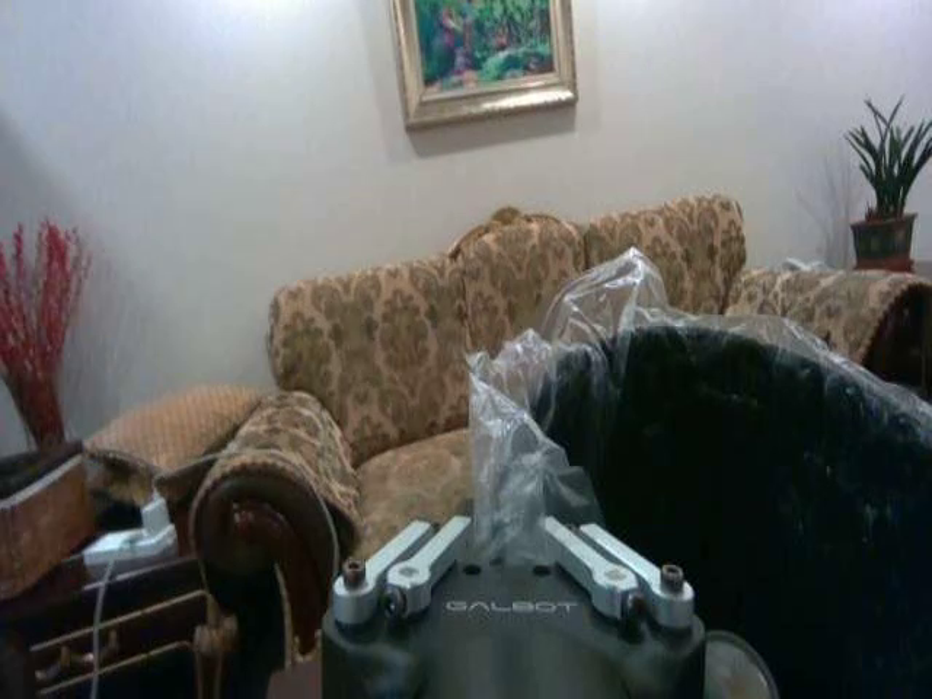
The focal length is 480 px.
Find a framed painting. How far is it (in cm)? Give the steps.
Pixel: (476, 58)
Endpoints: (400, 64), (572, 46)
Span in pixels = sqrt((572 - 400)**2 + (64 - 46)**2) = 173 px
True span ~ 78.2 cm
Distance from the camera = focal length * true span / span in pixels = 480 * 78.2 / 173 = 217.0 cm
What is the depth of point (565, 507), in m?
0.226
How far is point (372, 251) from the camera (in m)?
2.050
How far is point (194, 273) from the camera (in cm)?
190.1
